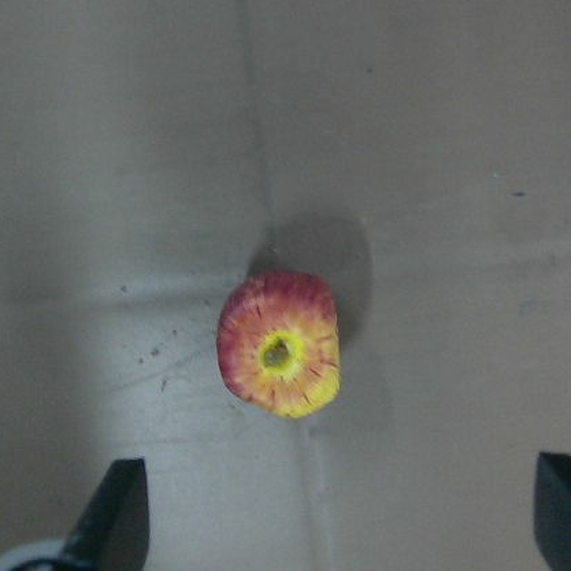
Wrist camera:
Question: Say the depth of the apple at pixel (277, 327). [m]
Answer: 0.293 m

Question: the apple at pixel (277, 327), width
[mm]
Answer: 56 mm

